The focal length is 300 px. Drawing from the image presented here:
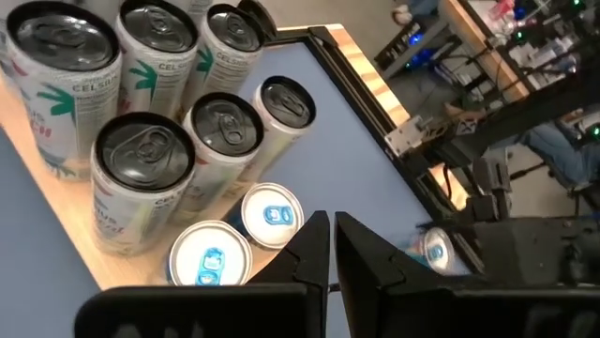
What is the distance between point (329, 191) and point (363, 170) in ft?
0.341

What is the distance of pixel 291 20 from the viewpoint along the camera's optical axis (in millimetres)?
2008

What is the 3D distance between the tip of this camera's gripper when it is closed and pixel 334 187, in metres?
0.425

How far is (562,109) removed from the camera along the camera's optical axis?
40.9 cm

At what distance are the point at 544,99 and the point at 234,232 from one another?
46.3 cm

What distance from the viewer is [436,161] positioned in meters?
0.586

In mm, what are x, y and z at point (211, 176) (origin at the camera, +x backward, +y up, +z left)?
(-226, -3, 68)

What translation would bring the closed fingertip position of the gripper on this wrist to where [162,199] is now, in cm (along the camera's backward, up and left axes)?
(-6.8, 0.4, 9.2)

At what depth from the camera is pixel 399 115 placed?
73.0cm

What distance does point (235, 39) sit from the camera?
26.1 cm

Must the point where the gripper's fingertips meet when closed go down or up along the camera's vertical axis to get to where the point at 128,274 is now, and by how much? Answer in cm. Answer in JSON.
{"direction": "down", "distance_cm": 7.8}

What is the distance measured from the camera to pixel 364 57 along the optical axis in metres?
0.766

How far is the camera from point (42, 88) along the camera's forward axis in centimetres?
18.3

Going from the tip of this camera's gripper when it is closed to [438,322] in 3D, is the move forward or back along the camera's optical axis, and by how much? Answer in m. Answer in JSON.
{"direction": "back", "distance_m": 0.070}

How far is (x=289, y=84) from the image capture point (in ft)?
0.891

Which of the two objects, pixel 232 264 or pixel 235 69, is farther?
pixel 235 69

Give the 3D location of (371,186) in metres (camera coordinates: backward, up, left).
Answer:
(-0.583, -0.026, -0.132)

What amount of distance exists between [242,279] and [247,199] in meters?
0.056

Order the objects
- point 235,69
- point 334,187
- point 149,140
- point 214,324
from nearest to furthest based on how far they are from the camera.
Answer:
point 214,324 → point 149,140 → point 235,69 → point 334,187

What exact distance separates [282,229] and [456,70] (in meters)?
2.786

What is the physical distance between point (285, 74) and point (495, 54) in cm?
171.9

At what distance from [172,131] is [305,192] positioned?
0.324 m

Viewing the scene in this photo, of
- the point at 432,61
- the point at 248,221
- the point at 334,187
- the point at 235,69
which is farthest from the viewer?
the point at 432,61

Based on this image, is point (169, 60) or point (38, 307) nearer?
point (169, 60)

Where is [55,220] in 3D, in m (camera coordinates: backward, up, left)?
(-0.310, -0.049, 0.255)

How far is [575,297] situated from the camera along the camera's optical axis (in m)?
0.035

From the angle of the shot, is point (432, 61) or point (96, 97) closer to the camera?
point (96, 97)
